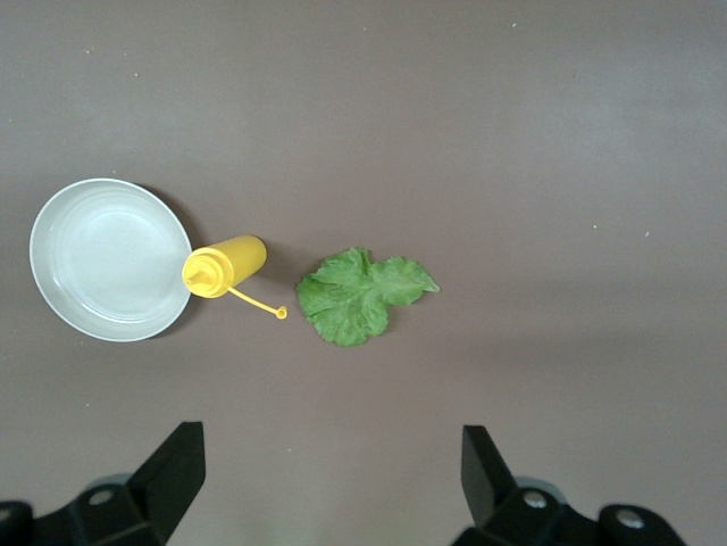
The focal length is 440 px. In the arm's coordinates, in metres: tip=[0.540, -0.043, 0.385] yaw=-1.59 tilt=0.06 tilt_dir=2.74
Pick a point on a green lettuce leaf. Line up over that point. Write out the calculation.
Green lettuce leaf: at (344, 298)
Spot straight below the gripper: (361, 271)
Gap right in the picture ≈ -0.021 m
Gap up in the picture ≈ -0.033 m
Picture right, in the arm's axes = (cos(yaw), sin(yaw)) = (cos(-1.59), sin(-1.59)) = (-0.019, -1.000)
Picture up, in the arm's axes = (-sin(yaw), cos(yaw)) = (1.000, -0.019)
Move = gap right * picture right + gap up * picture up = -0.021 * (-0.019, -1.000) + (-0.033) * (1.000, -0.019) = (-0.033, 0.022) m
New position = tip + move = (0.540, -0.043) + (-0.033, 0.022) = (0.507, -0.021) m
Distance to move = sqrt((-0.033)^2 + 0.022^2) = 0.040 m
Lined up to begin with (within 0.02 m)? 0.040 >= 0.02, so no
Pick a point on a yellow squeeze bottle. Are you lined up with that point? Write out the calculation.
Yellow squeeze bottle: at (216, 267)
Spot straight below the gripper: (361, 271)
Gap right in the picture ≈ -0.127 m
Gap up in the picture ≈ 0.028 m
Picture right, in the arm's axes = (cos(yaw), sin(yaw)) = (cos(-1.59), sin(-1.59)) = (-0.019, -1.000)
Picture up, in the arm's axes = (-sin(yaw), cos(yaw)) = (1.000, -0.019)
Move = gap right * picture right + gap up * picture up = -0.127 * (-0.019, -1.000) + 0.028 * (1.000, -0.019) = (0.030, 0.126) m
New position = tip + move = (0.540, -0.043) + (0.030, 0.126) = (0.570, 0.083) m
Distance to move = sqrt(0.030^2 + 0.126^2) = 0.130 m
Lined up (within 0.02 m)? 0.130 >= 0.02, so no
